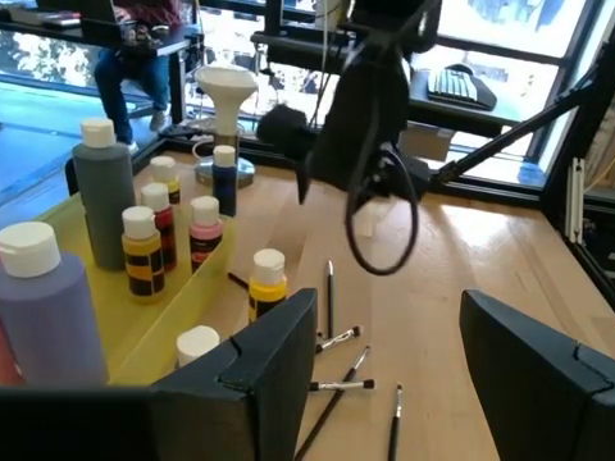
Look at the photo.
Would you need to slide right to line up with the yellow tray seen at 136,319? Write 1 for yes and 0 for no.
0
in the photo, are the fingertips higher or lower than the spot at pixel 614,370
higher
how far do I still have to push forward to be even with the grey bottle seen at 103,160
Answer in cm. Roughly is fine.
approximately 30 cm
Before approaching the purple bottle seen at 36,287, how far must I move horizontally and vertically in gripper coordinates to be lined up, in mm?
left by 192 mm / down by 55 mm
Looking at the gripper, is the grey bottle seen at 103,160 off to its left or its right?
left
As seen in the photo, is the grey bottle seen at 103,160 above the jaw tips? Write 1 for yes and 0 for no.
1
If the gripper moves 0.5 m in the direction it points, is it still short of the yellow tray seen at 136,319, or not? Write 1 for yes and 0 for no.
0
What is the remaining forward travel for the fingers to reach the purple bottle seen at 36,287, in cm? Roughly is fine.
approximately 12 cm
